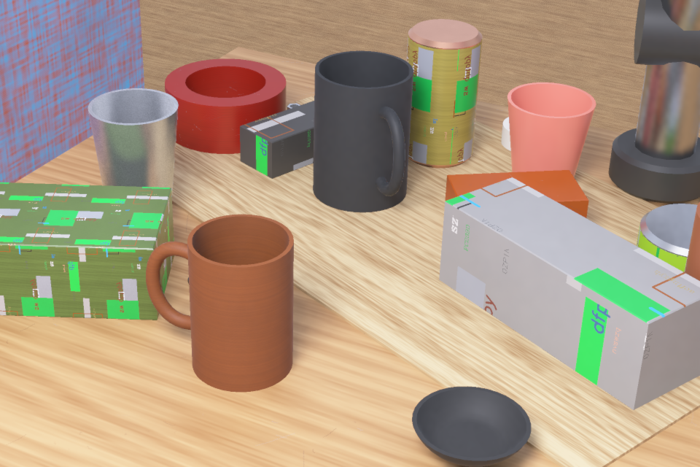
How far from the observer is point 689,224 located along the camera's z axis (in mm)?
1016

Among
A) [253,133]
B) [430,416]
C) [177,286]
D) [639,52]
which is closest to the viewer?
[430,416]

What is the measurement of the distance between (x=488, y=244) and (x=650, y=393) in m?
0.159

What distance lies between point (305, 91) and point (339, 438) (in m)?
0.562

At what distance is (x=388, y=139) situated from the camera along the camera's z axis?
3.485 ft

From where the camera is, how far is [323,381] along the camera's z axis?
883mm

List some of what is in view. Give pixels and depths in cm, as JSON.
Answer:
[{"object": "cup", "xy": [547, 133], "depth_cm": 109.0}]

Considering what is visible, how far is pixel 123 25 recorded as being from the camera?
4.767 ft

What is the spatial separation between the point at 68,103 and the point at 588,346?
2.412 ft

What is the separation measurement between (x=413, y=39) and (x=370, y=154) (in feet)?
0.410

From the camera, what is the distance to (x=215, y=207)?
3.576 feet

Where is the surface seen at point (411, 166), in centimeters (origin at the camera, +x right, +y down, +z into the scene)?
(5.7, -6.2, 116.9)

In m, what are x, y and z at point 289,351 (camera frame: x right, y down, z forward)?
(-0.042, 0.081, 0.881)

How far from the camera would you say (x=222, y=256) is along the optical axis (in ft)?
2.922

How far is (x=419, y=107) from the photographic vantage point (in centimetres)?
114.0

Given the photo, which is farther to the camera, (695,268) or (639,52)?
(639,52)

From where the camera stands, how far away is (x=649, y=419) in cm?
85.2

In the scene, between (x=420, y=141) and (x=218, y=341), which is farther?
(x=420, y=141)
